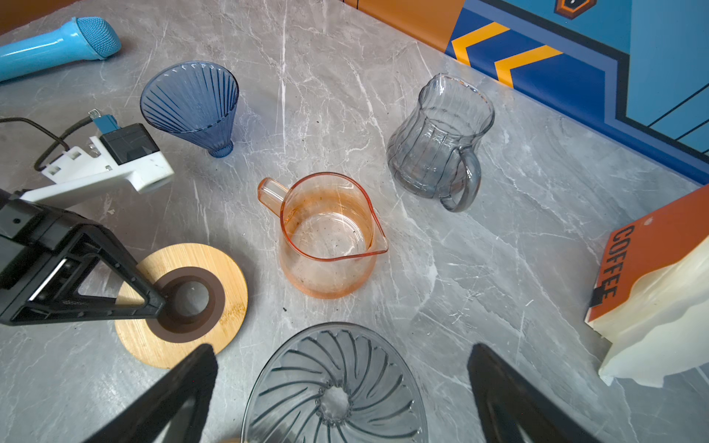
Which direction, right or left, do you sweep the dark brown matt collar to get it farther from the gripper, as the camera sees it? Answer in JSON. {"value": "left"}
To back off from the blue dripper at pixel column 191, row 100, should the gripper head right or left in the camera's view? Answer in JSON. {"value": "right"}
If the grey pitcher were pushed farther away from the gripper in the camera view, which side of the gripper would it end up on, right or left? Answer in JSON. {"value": "right"}
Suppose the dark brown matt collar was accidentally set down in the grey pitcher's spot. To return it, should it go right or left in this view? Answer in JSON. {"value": "left"}
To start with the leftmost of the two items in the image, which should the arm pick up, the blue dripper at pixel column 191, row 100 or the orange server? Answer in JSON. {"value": "the blue dripper"}
